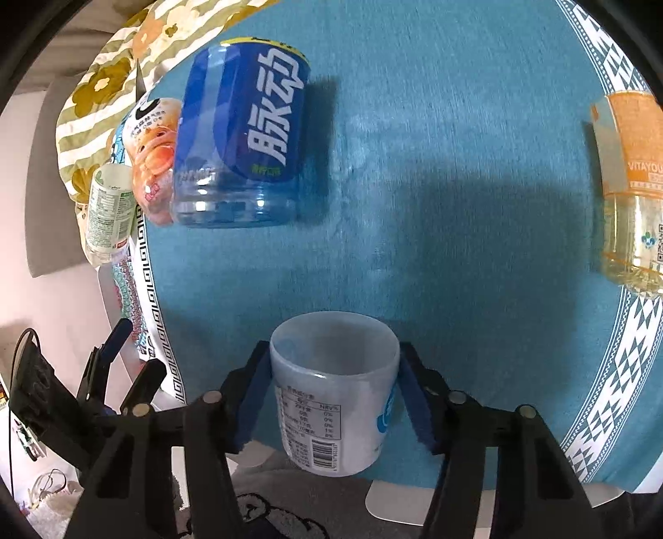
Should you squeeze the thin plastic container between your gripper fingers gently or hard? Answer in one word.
Gently
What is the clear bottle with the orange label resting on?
The clear bottle with the orange label is resting on the blue cloth.
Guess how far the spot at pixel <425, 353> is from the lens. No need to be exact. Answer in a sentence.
The distance between the lens and the spot at pixel <425, 353> is 13 cm.
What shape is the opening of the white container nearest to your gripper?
The opening of the white container is round.
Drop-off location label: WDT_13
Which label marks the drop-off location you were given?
The drop-off location is labelled WDT_13.
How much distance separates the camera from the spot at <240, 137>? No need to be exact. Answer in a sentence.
The depth of the spot at <240, 137> is 8 cm.
